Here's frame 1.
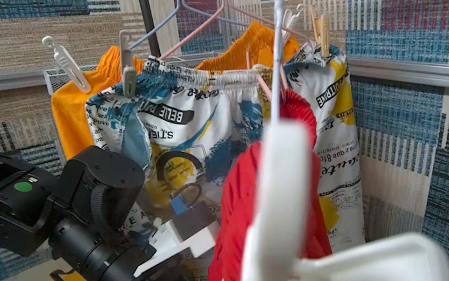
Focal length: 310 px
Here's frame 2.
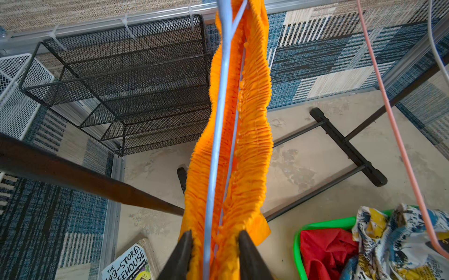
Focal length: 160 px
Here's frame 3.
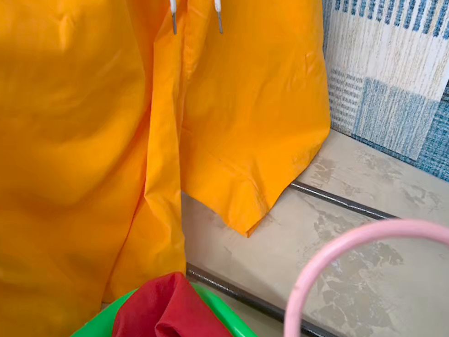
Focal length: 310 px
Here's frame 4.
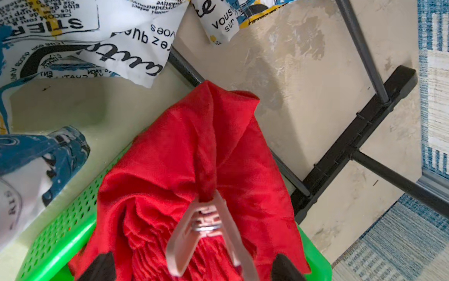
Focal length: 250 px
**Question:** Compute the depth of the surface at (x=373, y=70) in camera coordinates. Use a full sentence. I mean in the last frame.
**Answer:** From where the picture was taken, the surface at (x=373, y=70) is about 386 millimetres away.

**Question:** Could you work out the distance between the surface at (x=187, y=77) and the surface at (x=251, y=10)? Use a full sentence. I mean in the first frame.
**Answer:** Measured point to point, the surface at (x=187, y=77) and the surface at (x=251, y=10) are 552 millimetres apart.

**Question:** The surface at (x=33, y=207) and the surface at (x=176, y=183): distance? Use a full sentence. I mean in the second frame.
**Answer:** The surface at (x=33, y=207) and the surface at (x=176, y=183) are 314 millimetres apart.

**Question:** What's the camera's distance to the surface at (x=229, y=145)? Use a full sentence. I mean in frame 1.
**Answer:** The distance between the lens and the surface at (x=229, y=145) is 459 millimetres.

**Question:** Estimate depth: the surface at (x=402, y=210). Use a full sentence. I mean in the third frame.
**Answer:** In camera coordinates, the surface at (x=402, y=210) has a depth of 418 millimetres.

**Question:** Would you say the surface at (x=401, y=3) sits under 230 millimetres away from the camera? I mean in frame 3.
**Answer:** no

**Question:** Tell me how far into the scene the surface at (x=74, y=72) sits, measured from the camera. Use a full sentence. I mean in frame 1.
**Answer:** The camera sees the surface at (x=74, y=72) at a depth of 440 millimetres.

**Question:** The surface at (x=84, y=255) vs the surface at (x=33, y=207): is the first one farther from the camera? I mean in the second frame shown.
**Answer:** yes

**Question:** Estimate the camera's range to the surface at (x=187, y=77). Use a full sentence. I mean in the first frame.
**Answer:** From where the picture was taken, the surface at (x=187, y=77) is about 417 millimetres away.

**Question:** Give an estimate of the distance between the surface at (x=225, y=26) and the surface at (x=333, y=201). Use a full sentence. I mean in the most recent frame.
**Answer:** The surface at (x=225, y=26) and the surface at (x=333, y=201) are 441 millimetres apart.

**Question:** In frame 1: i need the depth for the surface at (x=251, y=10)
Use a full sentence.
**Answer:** The image puts the surface at (x=251, y=10) at a depth of 890 millimetres.

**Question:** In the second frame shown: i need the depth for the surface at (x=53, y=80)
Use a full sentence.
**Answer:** From the lens, the surface at (x=53, y=80) is about 348 millimetres away.

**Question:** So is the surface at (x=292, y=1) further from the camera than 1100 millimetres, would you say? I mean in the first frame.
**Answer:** no

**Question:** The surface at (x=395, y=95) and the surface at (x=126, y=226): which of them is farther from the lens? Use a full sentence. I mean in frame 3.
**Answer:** In terms of distance to the camera, between the surface at (x=395, y=95) and the surface at (x=126, y=226) the larger belongs to the surface at (x=395, y=95).

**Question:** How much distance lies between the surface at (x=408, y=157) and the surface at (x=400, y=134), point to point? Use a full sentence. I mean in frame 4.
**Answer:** As the crow flies, the surface at (x=408, y=157) to the surface at (x=400, y=134) is 108 millimetres.

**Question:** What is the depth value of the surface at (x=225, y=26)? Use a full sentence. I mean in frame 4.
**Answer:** By my estimate, the surface at (x=225, y=26) is 217 millimetres from the camera.

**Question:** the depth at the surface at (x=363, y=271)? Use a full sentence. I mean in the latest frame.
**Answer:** The surface at (x=363, y=271) appears at a camera distance of 657 millimetres.

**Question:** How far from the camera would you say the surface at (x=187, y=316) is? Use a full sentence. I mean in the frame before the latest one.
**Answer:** The surface at (x=187, y=316) has a depth from the camera of 262 millimetres.

